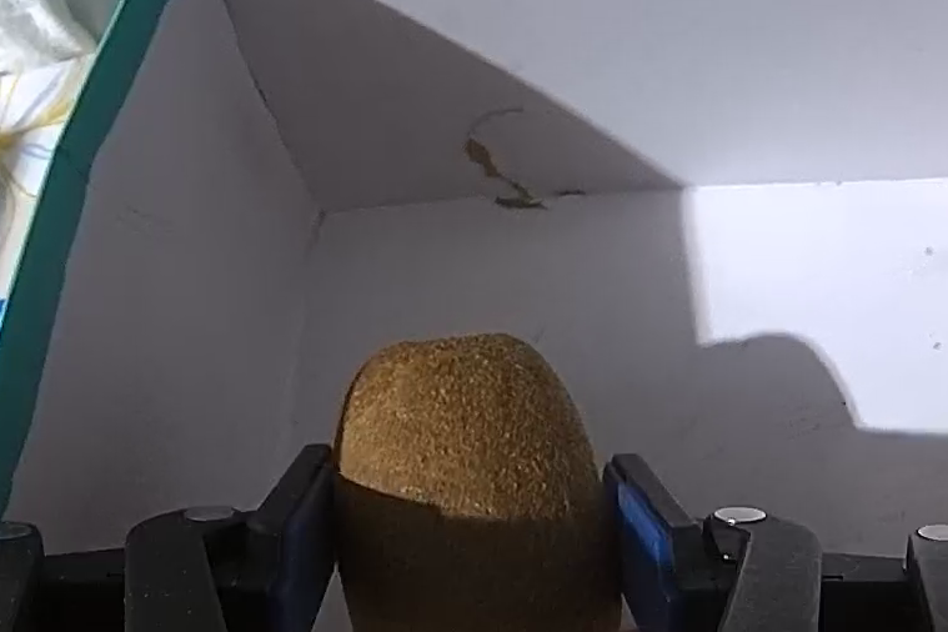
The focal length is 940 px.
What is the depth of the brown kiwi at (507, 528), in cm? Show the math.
Real size ≈ 3.8 cm
Edges: (340, 548), (609, 516)
Size in the image = √((609 − 340)² + (548 − 516)²) = 271 px
Distance = focal length × real size / size in the image = 940 × 3.8 / 271 = 13.2 cm
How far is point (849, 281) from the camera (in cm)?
22.0
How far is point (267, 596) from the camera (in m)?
0.10
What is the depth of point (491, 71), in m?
0.21
